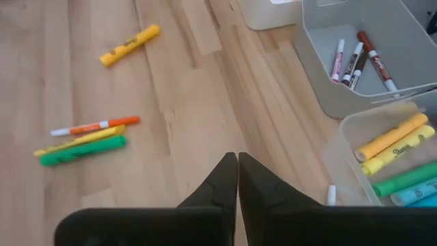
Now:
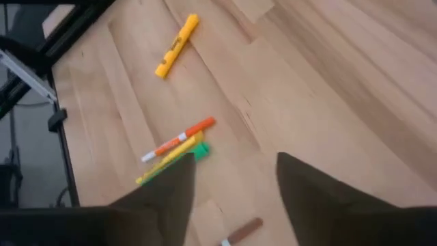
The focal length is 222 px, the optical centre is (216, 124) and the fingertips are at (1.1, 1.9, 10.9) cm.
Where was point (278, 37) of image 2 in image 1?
[216, 74]
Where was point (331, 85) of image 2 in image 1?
[239, 123]
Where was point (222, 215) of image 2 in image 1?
[115, 204]
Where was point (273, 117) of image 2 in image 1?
[189, 133]
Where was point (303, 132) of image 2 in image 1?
[207, 151]
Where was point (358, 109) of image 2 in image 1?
[251, 147]
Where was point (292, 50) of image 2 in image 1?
[222, 88]
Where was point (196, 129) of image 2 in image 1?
[120, 122]
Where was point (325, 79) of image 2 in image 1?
[237, 118]
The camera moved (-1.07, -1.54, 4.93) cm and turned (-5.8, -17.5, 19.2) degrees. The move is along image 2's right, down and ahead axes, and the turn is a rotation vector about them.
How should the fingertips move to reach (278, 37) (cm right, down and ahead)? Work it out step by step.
In image 1: (216, 74)
Lens distortion: small, but the point shifts too little to triangulate reliably
Estimated depth ≈ 30.8 cm
Right of the camera ≈ 8.7 cm
Down from the camera ≈ -12.2 cm
Offset = (right, down, depth) - fingertips = (8.7, -12.2, 30.8) - (1.1, 1.9, 10.9) = (7.6, -14.1, 19.9) cm
Would the fingertips close on that exact spot? no
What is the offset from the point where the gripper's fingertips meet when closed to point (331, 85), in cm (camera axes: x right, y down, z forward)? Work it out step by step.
In image 1: (239, 123)
Lens distortion: small
With the camera's turn undone = (239, 123) rotated by (5.8, 17.5, -19.2) degrees = (305, 79)
Parallax in x = 305 - 331 = -26 px
Pixels from centre = 305 - 216 = 89 px
Depth = (focal length * move right - pixels from centre * move ahead) / parallax = (222 * (-1.07) - 89 * 4.93) / (-26) = (-237.54 - 438.77) / (-26) = -676.31 / (-26) = 26.0 cm
Right of the camera = (x - centre x) * depth / focal length = (331 - 216) * 26.0 / 222 = 13.5 cm
Down from the camera = (y - centre y) * depth / focal length = (85 - 124) * 26.0 / 222 = -4.6 cm
Offset = (right, down, depth) - fingertips = (13.5, -4.6, 26.0) - (1.1, 1.9, 10.9) = (12.4, -6.5, 15.1) cm
Would the fingertips close on that exact spot? no
